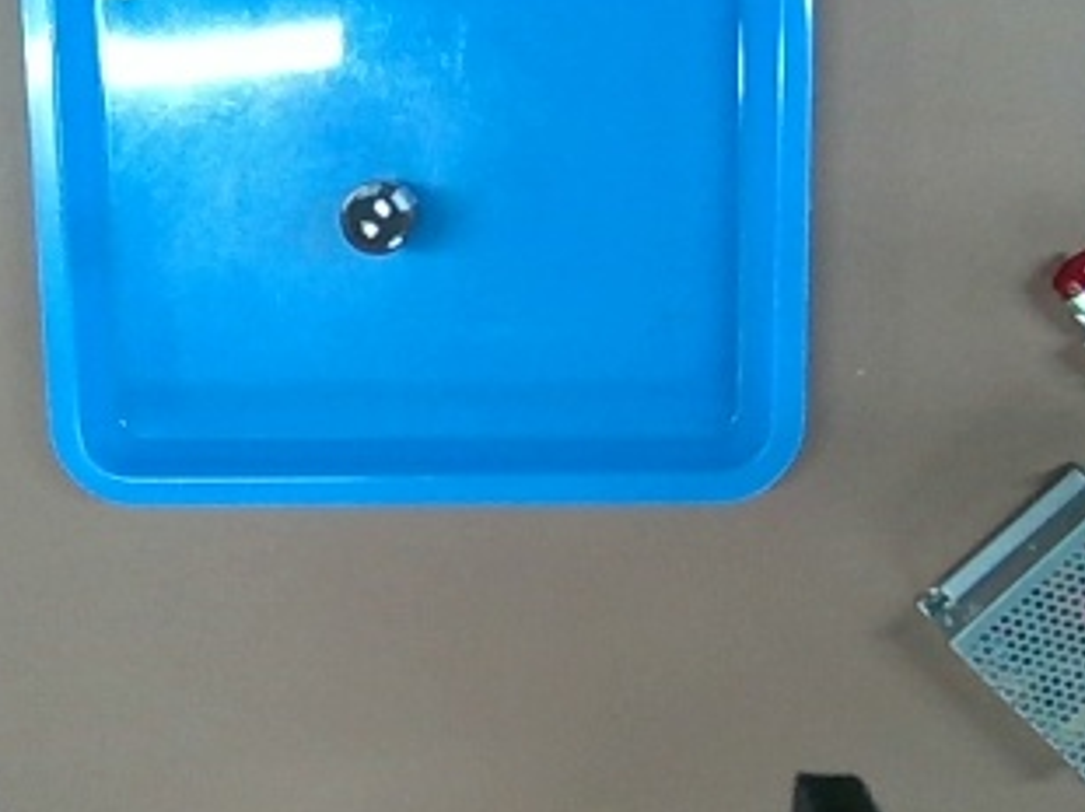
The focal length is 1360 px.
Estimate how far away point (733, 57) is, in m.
0.595
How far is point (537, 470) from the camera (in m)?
0.604
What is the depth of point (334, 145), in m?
0.606
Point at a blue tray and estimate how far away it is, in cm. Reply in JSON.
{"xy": [561, 61], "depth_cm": 59.8}
